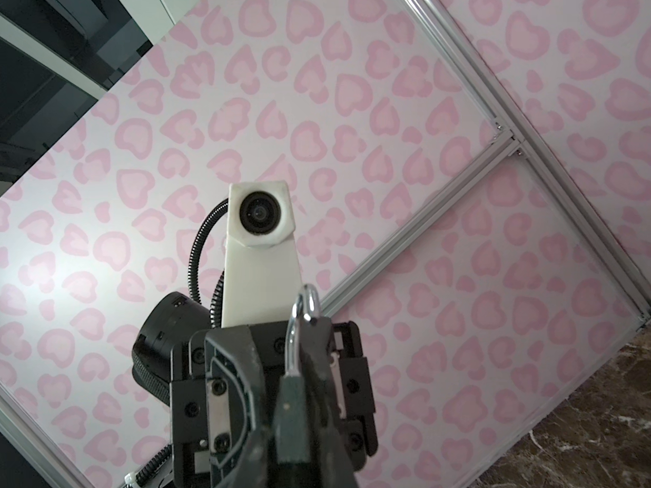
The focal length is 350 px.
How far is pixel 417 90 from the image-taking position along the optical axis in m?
0.683

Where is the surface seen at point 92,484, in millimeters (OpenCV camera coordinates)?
(-453, 435, 636)

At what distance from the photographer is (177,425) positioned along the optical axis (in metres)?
0.168

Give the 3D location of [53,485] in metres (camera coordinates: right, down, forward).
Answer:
(-0.500, 0.415, 0.597)

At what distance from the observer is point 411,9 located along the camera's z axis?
660 millimetres

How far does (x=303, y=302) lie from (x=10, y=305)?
729 mm

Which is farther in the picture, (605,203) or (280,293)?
(605,203)

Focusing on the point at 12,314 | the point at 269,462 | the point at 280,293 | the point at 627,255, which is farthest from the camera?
the point at 627,255

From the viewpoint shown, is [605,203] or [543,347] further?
[543,347]

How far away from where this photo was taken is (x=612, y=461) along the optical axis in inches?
21.36

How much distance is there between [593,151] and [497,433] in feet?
1.677

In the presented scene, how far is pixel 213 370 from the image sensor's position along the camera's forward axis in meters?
0.151

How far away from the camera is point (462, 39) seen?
65.0 cm

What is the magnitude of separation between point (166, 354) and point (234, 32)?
59.4 cm

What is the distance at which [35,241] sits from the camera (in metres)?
0.607

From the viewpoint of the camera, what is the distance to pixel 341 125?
672 millimetres

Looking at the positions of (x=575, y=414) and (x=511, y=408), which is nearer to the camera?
(x=575, y=414)

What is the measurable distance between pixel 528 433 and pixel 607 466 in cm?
12.9

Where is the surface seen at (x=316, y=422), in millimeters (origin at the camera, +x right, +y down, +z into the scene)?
(-3, 43, 91)

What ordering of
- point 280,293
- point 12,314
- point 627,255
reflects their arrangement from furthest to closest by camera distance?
point 627,255 → point 12,314 → point 280,293

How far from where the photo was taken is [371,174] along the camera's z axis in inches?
26.89

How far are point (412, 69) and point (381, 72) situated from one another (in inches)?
2.27

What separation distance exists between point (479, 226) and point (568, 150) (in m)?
0.179
